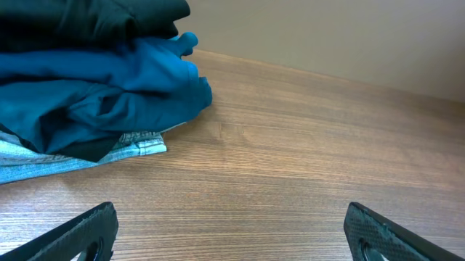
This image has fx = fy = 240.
left or right the cloth at (44, 24) ... Left
gripper advance to level with the cloth at (44, 24) ... 0.141 meters
the cloth at (44, 24) up/down offset (gripper frame) ... Up: 0.067 meters
